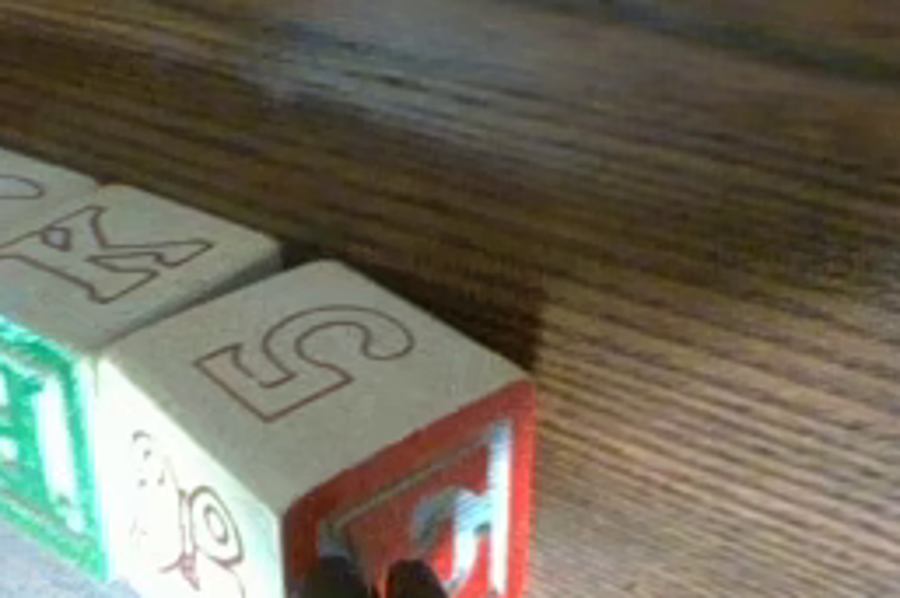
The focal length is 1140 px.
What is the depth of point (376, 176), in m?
0.120
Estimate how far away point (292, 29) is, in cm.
12.0
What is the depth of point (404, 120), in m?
0.115
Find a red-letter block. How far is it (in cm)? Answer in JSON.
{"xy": [316, 428], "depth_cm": 9.8}
